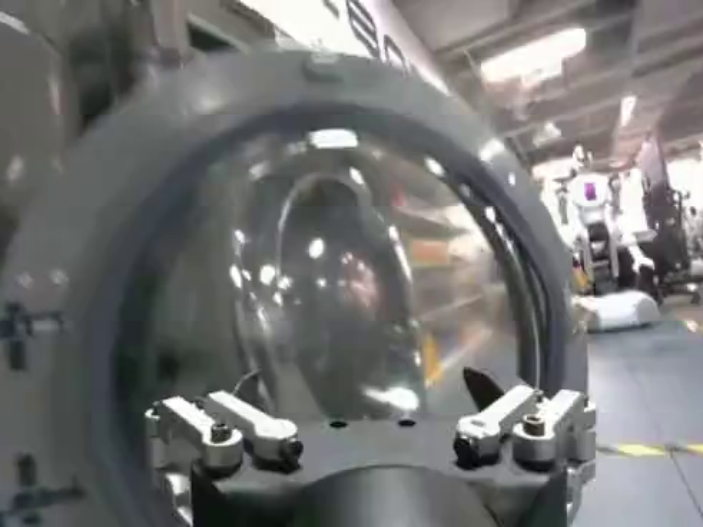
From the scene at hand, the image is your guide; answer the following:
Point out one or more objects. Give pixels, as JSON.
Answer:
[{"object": "door", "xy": [317, 288]}]

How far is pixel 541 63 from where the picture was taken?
20.706ft

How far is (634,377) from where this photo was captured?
251.7 cm

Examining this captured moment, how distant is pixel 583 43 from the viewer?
6038 millimetres

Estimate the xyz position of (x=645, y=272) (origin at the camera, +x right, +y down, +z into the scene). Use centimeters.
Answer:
(277.9, 9.0, 448.7)

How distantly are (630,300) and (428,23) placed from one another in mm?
3855

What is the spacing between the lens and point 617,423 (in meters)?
1.839

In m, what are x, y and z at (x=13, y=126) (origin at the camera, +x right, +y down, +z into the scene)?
(-0.259, -0.105, 0.357)

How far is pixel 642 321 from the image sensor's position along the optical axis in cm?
421.3

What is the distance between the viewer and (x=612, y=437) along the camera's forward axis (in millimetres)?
1685

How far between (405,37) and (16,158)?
18.510 feet

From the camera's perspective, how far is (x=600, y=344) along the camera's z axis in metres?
3.713

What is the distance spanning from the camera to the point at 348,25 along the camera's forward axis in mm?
3564
